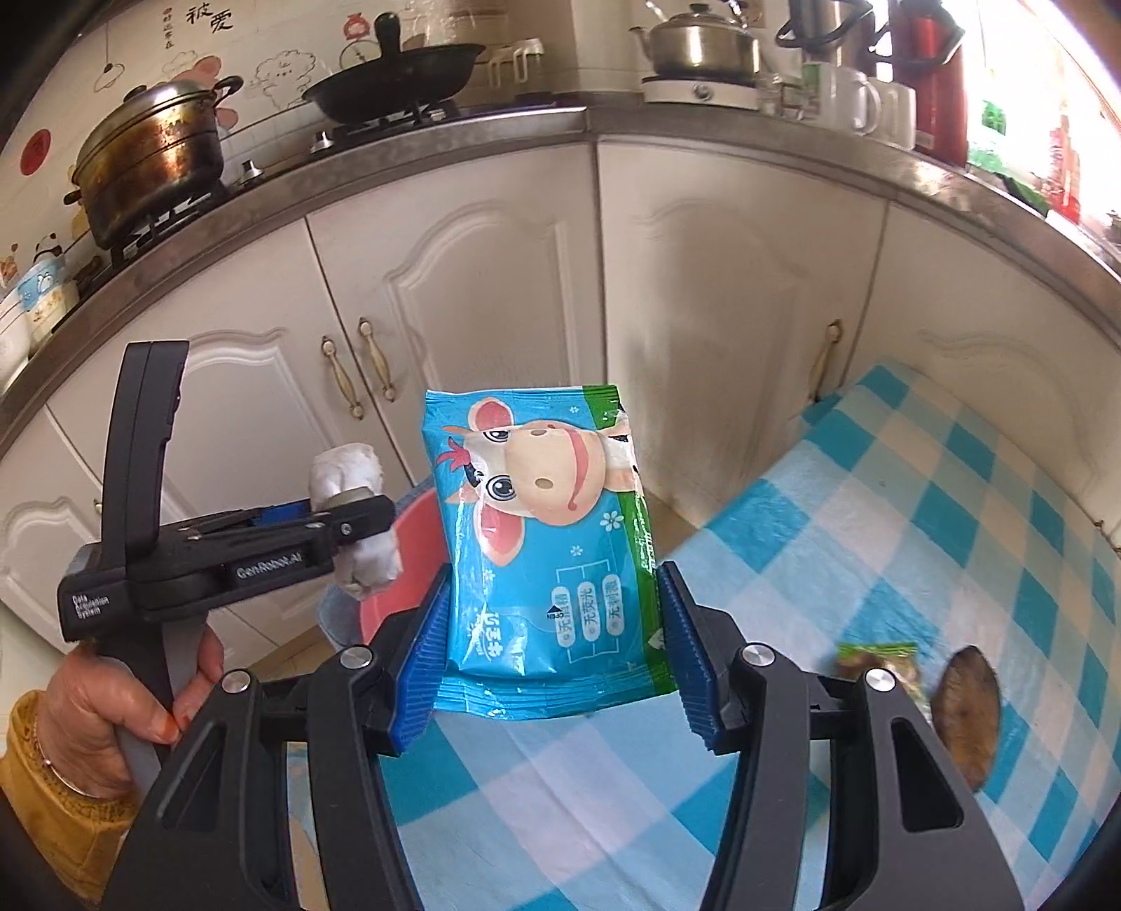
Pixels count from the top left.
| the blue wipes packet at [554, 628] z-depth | 10.7 cm |
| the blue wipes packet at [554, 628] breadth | 5.7 cm |
